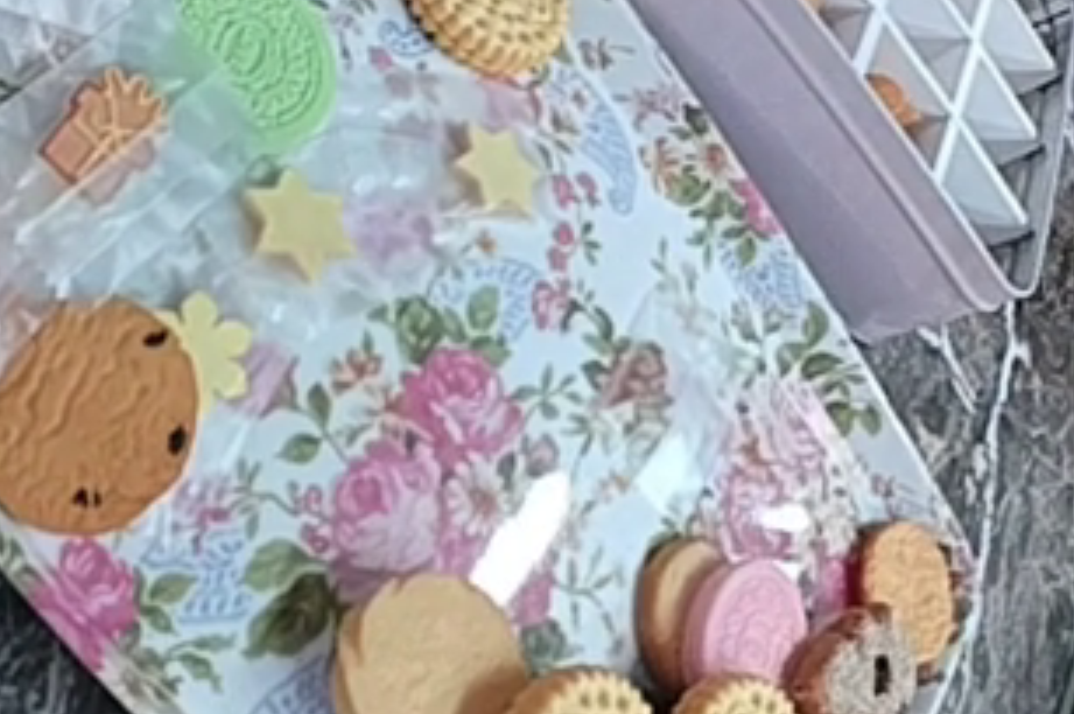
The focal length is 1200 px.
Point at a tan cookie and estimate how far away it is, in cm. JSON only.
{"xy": [82, 435], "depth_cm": 20.0}
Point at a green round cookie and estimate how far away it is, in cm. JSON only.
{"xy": [260, 26], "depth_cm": 23.7}
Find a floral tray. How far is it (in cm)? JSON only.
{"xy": [533, 376], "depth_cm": 27.0}
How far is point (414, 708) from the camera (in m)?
0.218
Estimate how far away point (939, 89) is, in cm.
32.0
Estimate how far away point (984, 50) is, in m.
0.347
